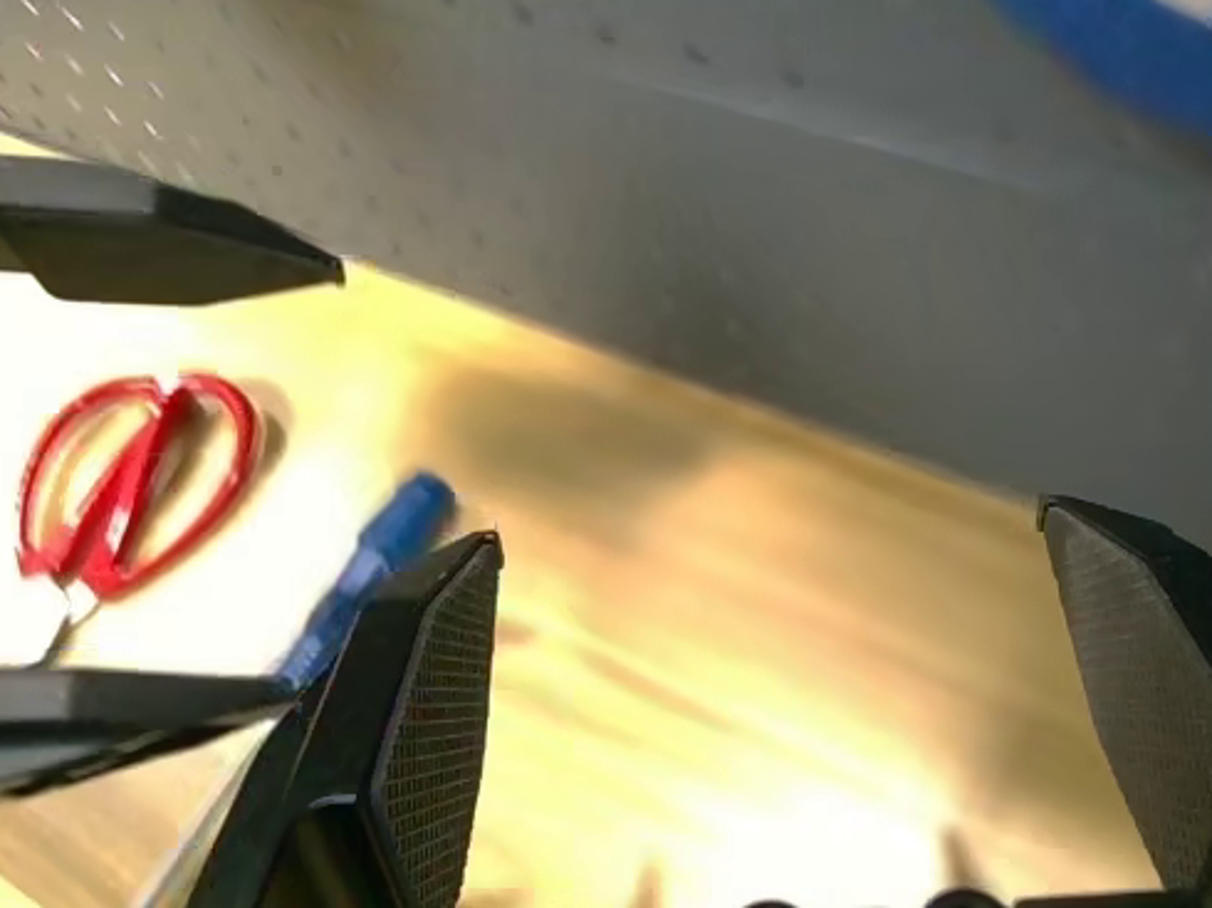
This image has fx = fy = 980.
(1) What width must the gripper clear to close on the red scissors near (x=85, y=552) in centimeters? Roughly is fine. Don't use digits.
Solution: Ten centimetres.
